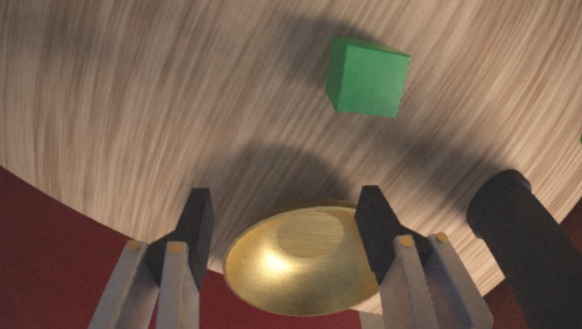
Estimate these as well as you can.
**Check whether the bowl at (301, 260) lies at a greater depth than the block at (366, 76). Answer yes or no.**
Yes

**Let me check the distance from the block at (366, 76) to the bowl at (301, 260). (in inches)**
8 in

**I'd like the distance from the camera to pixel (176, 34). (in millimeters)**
172 mm

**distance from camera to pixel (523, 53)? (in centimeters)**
18 cm

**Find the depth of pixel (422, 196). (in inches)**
10 in

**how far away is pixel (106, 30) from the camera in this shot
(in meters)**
0.16 m

